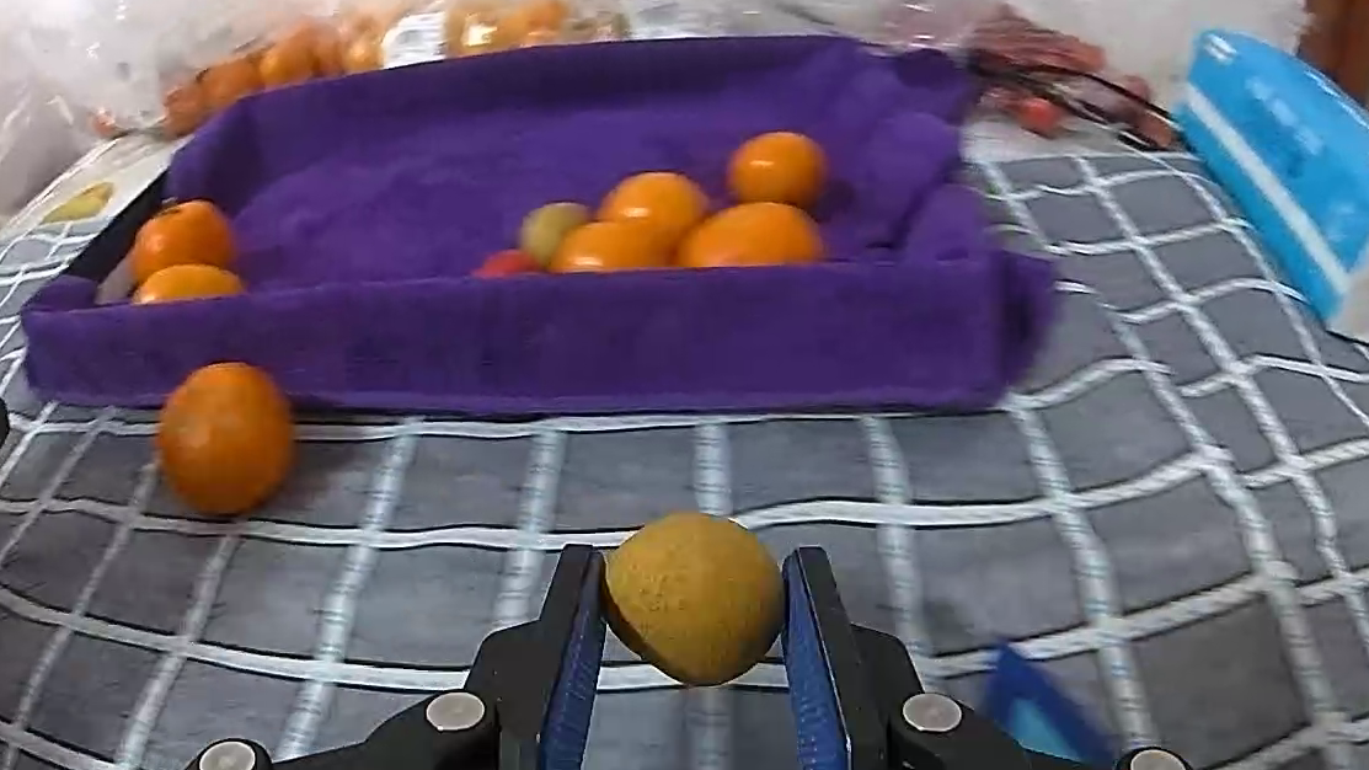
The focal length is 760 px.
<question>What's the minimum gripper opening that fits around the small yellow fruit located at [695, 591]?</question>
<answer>0.9in</answer>
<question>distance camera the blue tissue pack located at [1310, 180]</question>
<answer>8.0in</answer>
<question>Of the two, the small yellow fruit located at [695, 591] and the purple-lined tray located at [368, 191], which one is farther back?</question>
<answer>the purple-lined tray</answer>
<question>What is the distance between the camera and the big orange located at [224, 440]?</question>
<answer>6.5in</answer>
